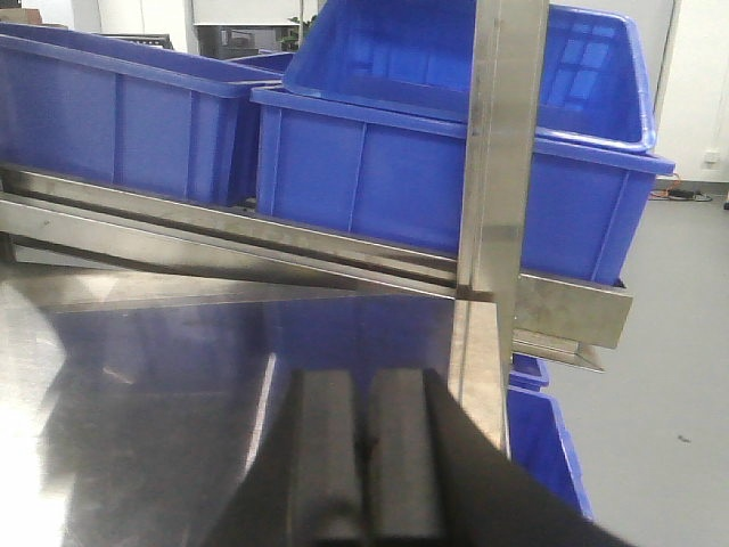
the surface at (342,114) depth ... 25.4 inches
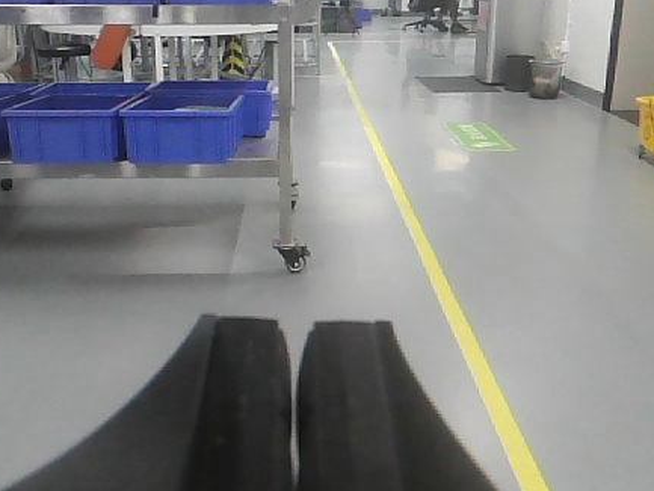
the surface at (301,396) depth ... 3.5 inches
